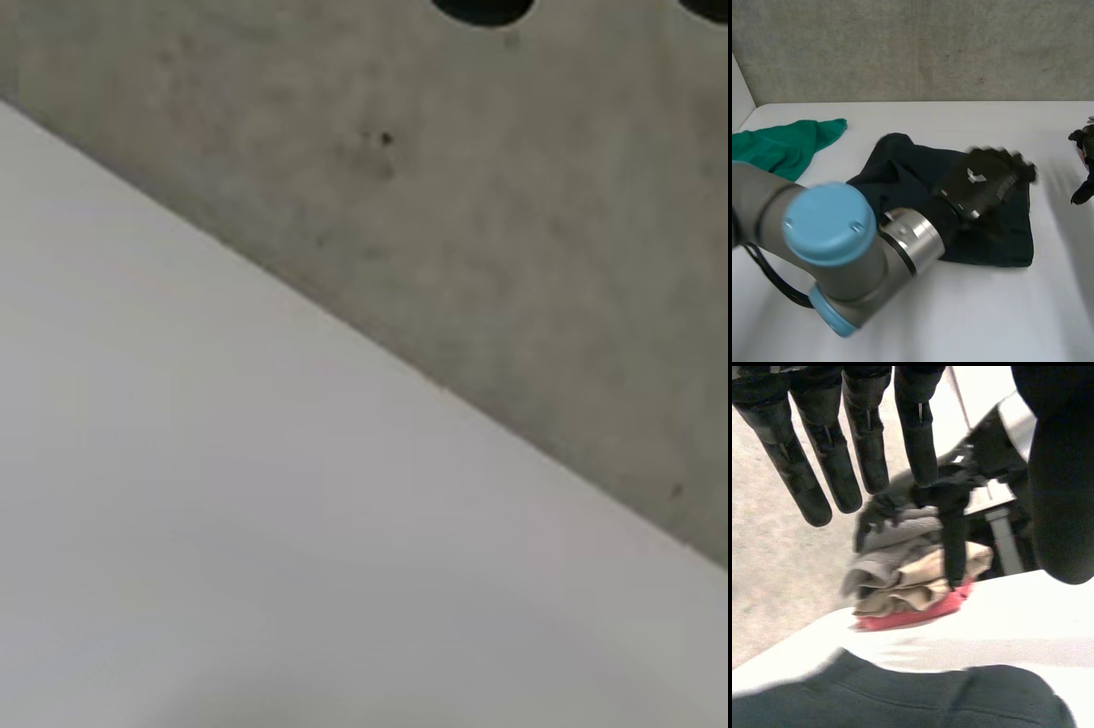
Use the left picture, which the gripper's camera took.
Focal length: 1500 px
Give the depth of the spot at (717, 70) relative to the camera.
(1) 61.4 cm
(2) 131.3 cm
(1)
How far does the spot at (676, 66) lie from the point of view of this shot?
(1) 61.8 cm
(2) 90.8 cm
(1)
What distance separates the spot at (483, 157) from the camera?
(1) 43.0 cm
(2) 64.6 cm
(2)
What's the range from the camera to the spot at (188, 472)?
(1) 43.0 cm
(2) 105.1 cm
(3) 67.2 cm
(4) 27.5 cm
(1)
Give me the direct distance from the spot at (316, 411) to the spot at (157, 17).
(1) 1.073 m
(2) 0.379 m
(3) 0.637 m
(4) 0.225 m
(4)
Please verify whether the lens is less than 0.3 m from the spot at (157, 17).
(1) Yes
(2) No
(2)
